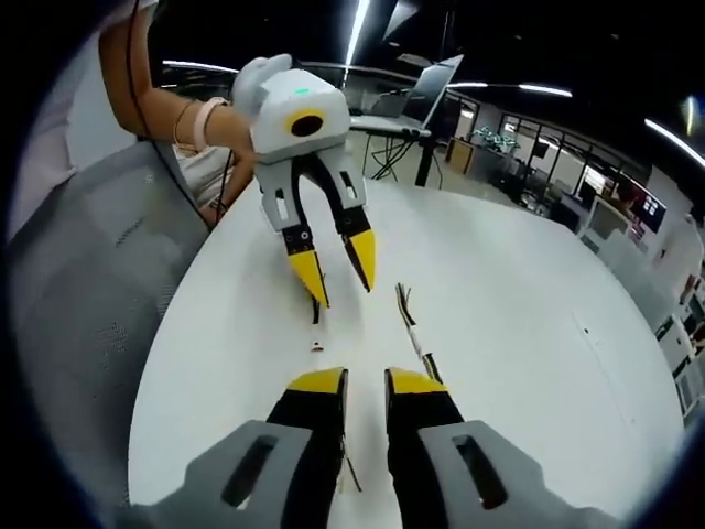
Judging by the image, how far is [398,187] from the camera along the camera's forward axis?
0.547 meters

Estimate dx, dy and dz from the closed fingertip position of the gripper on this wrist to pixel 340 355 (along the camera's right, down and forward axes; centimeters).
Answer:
(-2.8, 2.0, 5.9)

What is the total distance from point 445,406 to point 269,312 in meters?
0.184

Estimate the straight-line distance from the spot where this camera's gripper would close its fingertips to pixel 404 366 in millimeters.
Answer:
70

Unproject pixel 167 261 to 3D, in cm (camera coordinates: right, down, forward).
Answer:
(-23.9, -0.6, 21.6)

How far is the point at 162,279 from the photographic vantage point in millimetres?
203

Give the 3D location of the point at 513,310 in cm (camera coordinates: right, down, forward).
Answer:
(20.6, 5.9, 25.9)

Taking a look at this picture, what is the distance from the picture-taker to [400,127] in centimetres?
48.6

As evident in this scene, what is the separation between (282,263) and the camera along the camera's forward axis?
0.871ft

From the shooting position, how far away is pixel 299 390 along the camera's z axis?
0.276ft

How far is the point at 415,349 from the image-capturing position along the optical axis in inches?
7.87

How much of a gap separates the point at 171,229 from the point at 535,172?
527.7cm

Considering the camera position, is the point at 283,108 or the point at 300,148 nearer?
the point at 283,108

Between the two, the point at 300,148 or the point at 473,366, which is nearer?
the point at 300,148

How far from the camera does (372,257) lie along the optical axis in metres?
0.187

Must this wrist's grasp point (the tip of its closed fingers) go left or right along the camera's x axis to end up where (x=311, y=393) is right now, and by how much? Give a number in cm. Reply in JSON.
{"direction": "left", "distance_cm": 3.1}

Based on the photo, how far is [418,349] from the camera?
0.199 metres

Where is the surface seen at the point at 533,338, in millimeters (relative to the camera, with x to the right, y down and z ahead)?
(218, 91, 222)

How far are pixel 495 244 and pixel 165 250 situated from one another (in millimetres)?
540

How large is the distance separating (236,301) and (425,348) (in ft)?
0.623

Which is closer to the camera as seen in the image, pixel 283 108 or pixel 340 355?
pixel 283 108

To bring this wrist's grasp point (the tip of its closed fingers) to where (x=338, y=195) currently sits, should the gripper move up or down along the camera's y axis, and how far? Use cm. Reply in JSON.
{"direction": "up", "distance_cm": 11.4}

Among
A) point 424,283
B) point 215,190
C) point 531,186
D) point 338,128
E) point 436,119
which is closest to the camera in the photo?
point 338,128

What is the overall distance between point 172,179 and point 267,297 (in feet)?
0.701

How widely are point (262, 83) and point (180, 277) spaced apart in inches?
9.62

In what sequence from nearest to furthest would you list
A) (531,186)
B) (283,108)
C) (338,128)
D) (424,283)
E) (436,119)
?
(283,108) → (338,128) → (424,283) → (436,119) → (531,186)

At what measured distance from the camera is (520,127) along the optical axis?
3.544 meters
